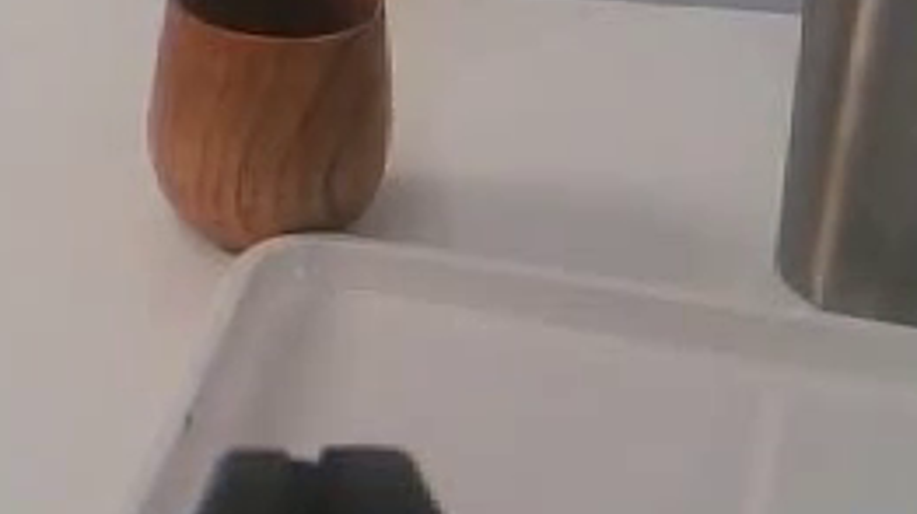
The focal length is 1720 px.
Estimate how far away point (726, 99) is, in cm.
67.8
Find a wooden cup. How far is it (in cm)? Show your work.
Pixel: (271, 92)
Opposite edges: (152, 104), (390, 104)
Span in the image = 390 - 152 = 238 px
Physical span ≈ 7.2 cm
Distance from the camera = focal length * physical span / span in the image = 1720 * 7.2 / 238 = 52.0 cm
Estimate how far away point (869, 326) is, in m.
0.497
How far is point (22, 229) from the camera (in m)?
0.547
